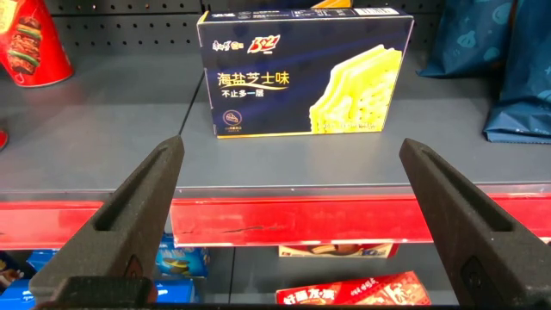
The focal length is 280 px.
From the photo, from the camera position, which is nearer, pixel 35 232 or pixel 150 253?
pixel 150 253

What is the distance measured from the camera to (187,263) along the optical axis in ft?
1.832

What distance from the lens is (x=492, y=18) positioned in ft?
1.022

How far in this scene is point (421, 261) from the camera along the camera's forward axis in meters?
0.621

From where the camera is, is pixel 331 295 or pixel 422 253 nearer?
pixel 331 295

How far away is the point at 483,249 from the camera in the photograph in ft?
0.240

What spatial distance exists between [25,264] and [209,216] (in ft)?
1.898

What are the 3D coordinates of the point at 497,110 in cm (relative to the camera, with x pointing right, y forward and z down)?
(22.5, 27.8, -4.5)

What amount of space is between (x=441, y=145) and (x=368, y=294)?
30.5 centimetres

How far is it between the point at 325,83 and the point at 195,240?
0.574ft

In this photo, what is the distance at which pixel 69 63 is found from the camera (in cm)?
37.8

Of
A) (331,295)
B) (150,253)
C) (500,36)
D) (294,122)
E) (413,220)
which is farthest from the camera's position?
(331,295)

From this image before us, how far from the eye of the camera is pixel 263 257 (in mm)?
633

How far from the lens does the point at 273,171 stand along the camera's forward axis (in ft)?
0.791

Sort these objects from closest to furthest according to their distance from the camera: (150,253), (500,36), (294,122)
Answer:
(150,253) → (294,122) → (500,36)

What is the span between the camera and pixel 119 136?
0.926 feet

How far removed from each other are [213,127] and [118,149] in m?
0.092

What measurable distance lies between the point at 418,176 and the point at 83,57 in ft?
1.648

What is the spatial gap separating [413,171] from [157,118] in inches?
10.73

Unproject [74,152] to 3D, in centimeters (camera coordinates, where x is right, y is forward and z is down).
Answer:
(-18.7, 26.3, -0.2)

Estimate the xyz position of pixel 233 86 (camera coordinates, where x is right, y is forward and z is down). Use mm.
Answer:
(-35, 249, -61)

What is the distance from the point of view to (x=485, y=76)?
1.200 feet

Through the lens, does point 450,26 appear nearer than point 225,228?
No
